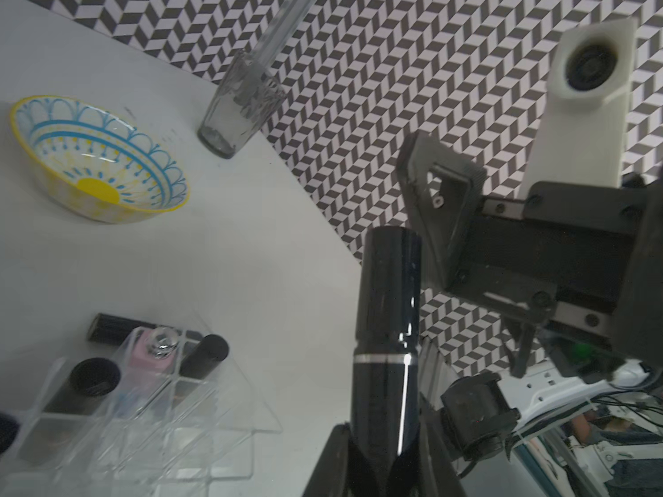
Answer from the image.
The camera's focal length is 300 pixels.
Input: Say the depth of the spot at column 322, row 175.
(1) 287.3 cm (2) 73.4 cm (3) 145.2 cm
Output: (2) 73.4 cm
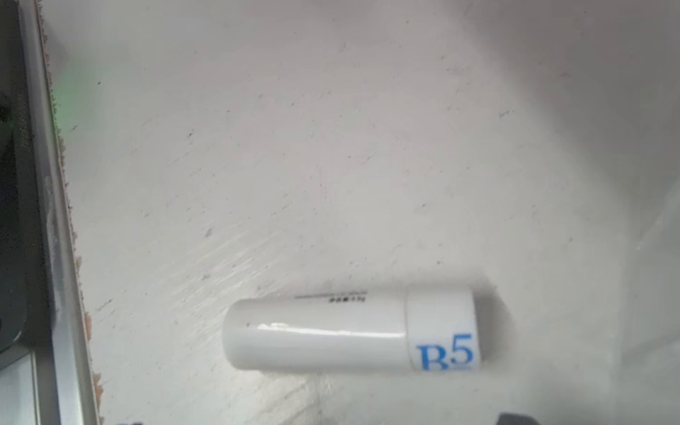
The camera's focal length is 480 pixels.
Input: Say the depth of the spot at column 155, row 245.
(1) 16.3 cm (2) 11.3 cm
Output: (1) 16.3 cm
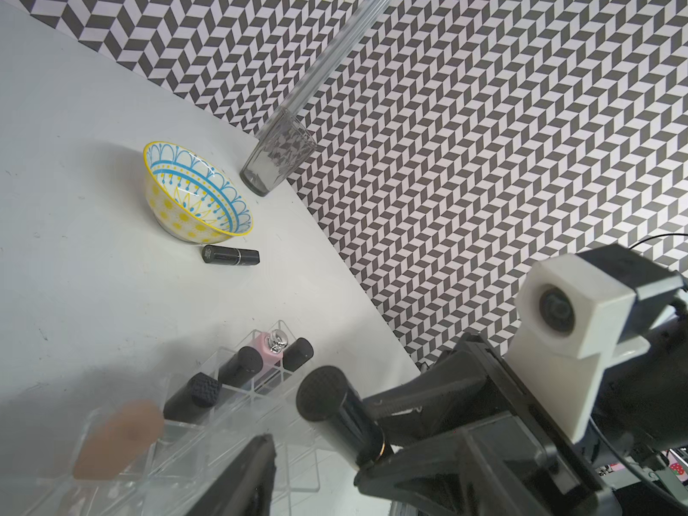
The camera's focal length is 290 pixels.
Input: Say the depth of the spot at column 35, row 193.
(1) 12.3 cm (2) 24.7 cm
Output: (2) 24.7 cm
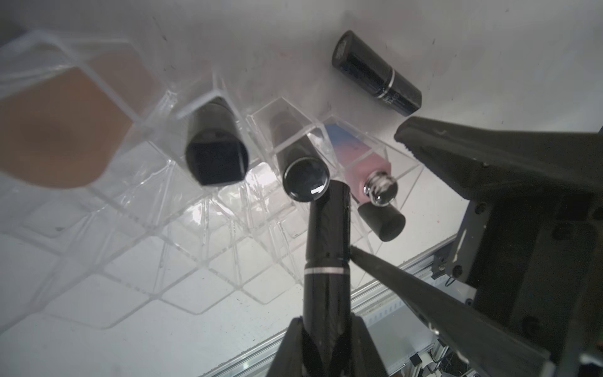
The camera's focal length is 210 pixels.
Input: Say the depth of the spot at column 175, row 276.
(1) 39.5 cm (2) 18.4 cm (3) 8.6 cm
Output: (2) 18.4 cm
